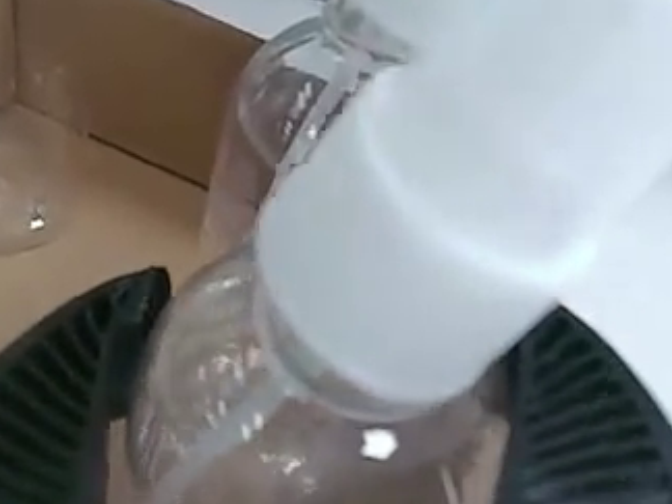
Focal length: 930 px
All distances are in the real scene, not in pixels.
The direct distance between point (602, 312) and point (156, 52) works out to 14.3 centimetres.
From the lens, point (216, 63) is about 23.6 centimetres away.
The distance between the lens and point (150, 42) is 23.8 centimetres.
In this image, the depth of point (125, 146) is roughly 26.2 centimetres.
